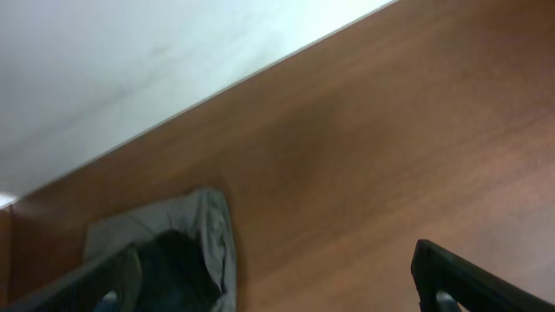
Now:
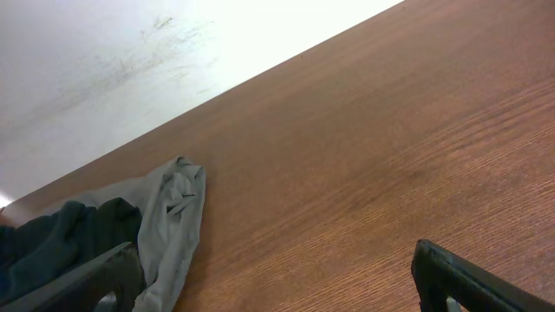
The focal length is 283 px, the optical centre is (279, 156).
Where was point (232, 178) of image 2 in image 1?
[247, 202]
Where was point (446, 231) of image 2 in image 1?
[379, 255]
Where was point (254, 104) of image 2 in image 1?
[248, 122]
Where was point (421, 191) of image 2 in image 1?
[370, 228]
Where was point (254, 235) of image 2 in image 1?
[273, 250]
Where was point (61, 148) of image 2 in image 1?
[63, 154]
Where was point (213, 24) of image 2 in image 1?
[206, 46]
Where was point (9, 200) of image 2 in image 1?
[11, 197]
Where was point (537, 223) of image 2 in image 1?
hidden
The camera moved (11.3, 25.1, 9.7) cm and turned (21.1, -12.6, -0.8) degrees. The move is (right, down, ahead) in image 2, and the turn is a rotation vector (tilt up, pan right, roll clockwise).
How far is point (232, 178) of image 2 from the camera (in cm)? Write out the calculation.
Same point in image 1: (247, 202)
Lens distortion: small
Without the rotation = (247, 202) rotated by (-21.1, 12.6, 0.8) degrees = (309, 322)
Parallax in y = 322 - 178 = 144 px
Pixels from centre = 322 - 156 = 166 px
Depth = (focal length * move down - pixels from centre * move ahead) / parallax = (283 * 25.1 - 166 * 9.7) / 144 = (7103.3 - 1610.2) / 144 = 5493.1 / 144 = 38.1 cm
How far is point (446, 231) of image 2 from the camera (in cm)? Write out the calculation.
Same point in image 1: (379, 255)
Lens distortion: small
Without the rotation = (379, 255) rotated by (-21.1, 12.6, 0.8) degrees = (493, 426)
Parallax in y = 426 - 231 = 195 px
Pixels from centre = 426 - 156 = 270 px
Depth = (focal length * move down - pixels from centre * move ahead) / parallax = (283 * 25.1 - 270 * 9.7) / 195 = (7103.3 - 2619) / 195 = 4484.3 / 195 = 23.0 cm
